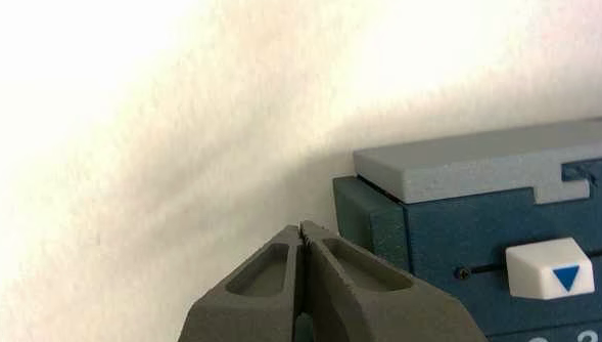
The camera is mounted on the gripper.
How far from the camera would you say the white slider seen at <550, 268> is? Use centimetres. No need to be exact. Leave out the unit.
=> 12
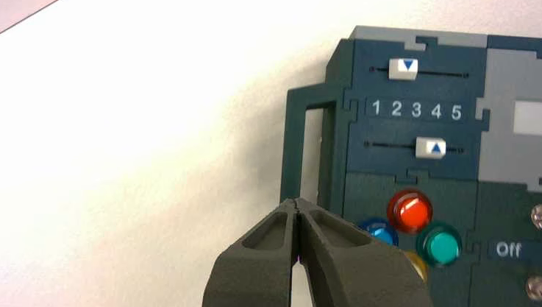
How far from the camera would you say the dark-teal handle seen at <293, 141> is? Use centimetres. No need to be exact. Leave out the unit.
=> 24
